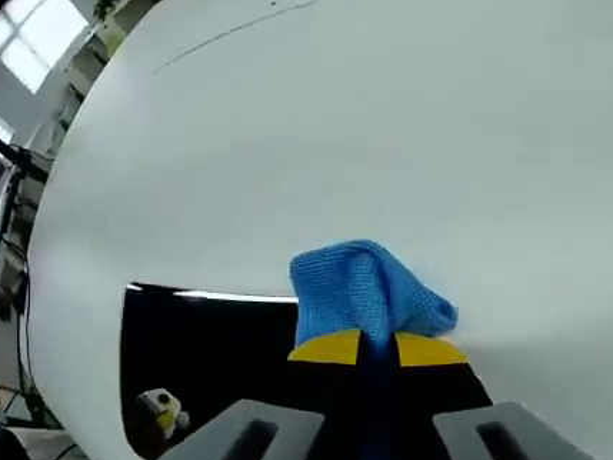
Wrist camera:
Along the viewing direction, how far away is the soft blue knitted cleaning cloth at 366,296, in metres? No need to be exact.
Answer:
0.11
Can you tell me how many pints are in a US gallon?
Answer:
There are eight pints in a US gallon.
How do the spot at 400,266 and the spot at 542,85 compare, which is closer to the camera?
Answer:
spot at 400,266
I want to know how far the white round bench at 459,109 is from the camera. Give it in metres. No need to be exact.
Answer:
0.16
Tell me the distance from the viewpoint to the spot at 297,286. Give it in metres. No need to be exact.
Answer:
0.13
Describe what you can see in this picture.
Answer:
A gripper with black and yellow fingertips is at a bunched blue cloth by a glossy black object on a white surface, with a window and some clutter in the background.
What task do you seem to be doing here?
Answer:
I seem to be handling a blue cloth over a glossy black object, perhaps to wipe it.
